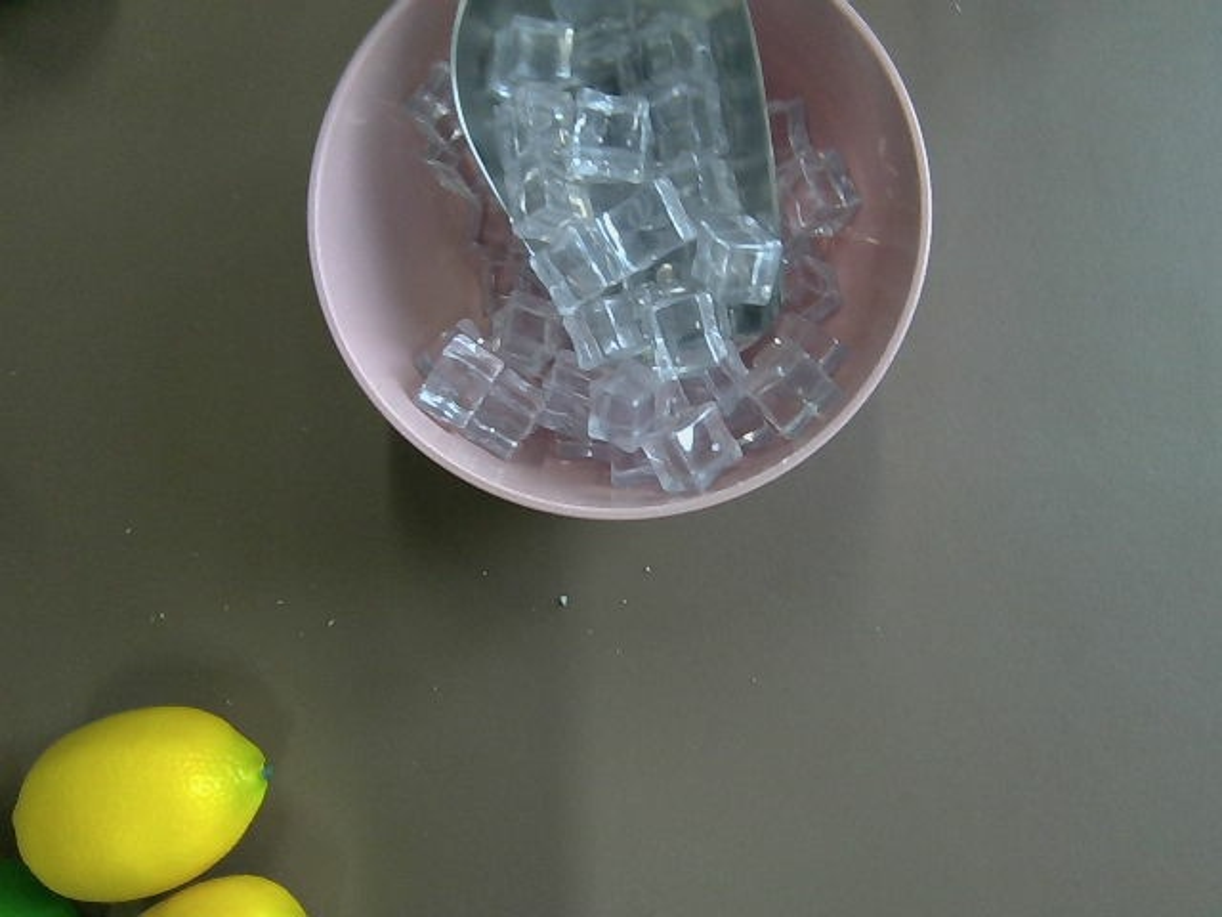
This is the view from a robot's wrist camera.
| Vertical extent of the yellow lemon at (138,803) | 6.3 cm |
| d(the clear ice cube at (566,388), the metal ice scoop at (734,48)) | 12.4 cm |
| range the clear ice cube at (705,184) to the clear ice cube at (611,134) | 3.5 cm |
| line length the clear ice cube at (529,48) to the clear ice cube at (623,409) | 12.3 cm |
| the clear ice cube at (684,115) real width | 2.3 cm |
